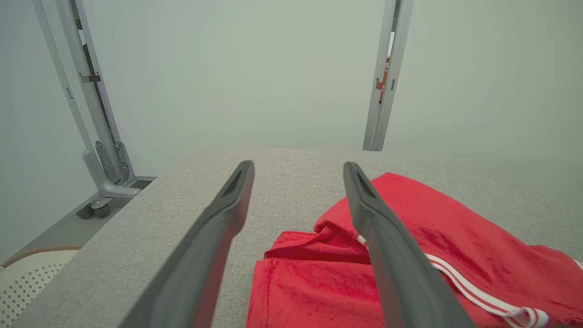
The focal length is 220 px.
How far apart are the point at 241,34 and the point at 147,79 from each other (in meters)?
0.390

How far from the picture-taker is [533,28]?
25.05 inches

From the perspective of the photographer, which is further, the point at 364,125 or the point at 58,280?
the point at 364,125

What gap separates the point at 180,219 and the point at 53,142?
0.723 meters

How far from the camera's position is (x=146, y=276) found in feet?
0.776

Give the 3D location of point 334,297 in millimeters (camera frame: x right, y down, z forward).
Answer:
(38, 127, 194)

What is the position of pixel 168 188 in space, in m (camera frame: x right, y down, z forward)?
(-0.218, 0.058, 0.392)

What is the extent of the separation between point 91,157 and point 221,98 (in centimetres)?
53.4

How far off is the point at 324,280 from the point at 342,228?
52mm

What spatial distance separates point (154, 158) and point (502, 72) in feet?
4.367

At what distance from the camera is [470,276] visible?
0.676 feet

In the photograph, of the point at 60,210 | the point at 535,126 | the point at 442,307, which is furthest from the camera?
the point at 535,126

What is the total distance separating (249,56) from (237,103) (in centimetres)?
16.6

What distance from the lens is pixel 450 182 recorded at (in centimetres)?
38.4

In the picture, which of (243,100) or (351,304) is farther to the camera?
(243,100)

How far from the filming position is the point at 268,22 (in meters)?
0.687

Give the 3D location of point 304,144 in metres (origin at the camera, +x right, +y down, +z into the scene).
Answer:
(0.051, -0.043, 0.841)

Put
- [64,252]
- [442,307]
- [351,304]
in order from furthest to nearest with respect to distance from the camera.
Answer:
[64,252], [351,304], [442,307]

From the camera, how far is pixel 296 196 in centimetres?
35.1

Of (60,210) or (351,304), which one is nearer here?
(351,304)

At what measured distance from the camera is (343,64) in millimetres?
726

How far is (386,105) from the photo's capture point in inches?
30.43

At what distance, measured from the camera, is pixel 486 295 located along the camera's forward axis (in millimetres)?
194
